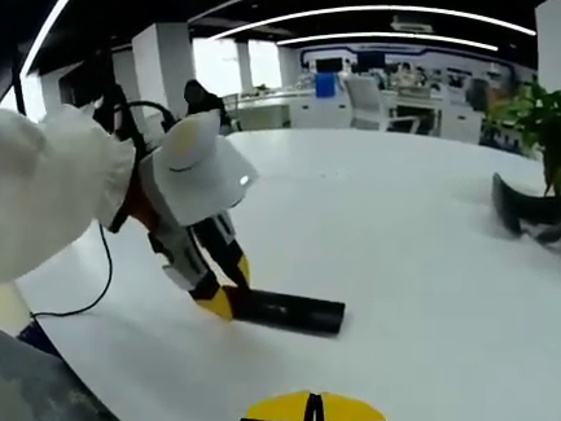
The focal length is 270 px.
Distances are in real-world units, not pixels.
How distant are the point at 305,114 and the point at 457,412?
2806mm

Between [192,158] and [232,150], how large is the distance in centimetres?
4.1

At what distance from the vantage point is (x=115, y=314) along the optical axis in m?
0.308

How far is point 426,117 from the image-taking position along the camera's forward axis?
2215mm

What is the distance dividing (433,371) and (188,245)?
246 mm

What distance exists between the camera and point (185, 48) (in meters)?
3.587

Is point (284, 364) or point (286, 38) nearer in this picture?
point (284, 364)

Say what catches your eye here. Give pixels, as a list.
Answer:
- cable (109, 280)

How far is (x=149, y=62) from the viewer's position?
3.127 m

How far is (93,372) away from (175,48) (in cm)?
439.5

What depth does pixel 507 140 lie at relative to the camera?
91.06 inches

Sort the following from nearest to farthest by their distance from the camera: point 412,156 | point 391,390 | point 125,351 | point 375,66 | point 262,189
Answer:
point 391,390 < point 125,351 < point 262,189 < point 412,156 < point 375,66

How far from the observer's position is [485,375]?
0.159 meters

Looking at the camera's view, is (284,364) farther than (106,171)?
Yes

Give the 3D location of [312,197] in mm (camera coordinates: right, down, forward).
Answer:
(62, -25, 526)

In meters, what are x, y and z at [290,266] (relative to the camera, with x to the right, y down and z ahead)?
(0.013, 0.072, 0.347)

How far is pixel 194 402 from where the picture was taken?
191 millimetres

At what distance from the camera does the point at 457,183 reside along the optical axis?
527 mm
